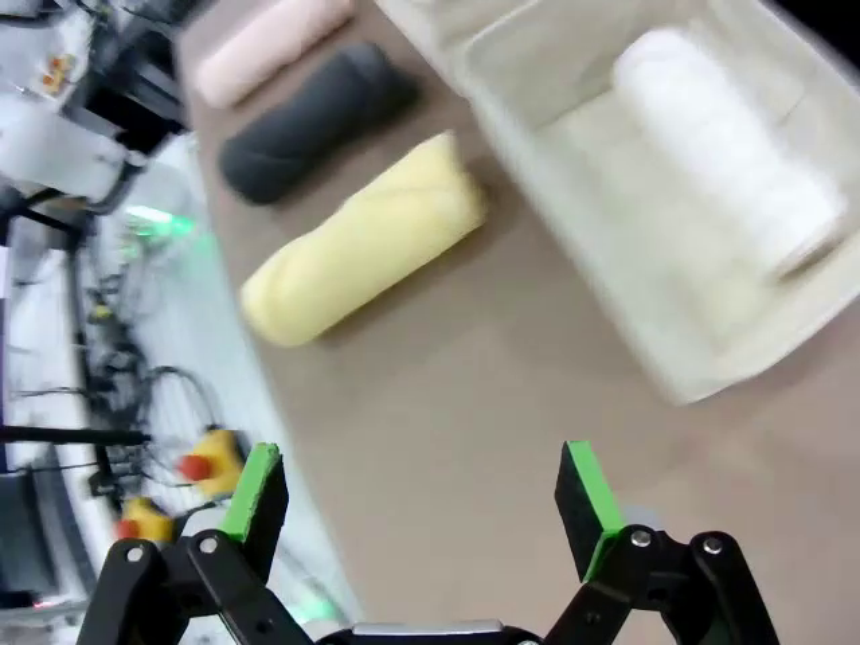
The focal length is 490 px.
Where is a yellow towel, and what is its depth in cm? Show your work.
Position in the image: (364, 242)
Opposite edges: (337, 211), (392, 286)
Apparent span = √((392 - 337)² + (286 - 211)²) = 93 px
Physical span ≈ 7.5 cm
Depth = focal length × physical span / apparent span = 490 × 7.5 / 93 = 39.5 cm
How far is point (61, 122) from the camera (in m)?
0.531
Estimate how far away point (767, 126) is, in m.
0.263
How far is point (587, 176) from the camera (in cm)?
37.2
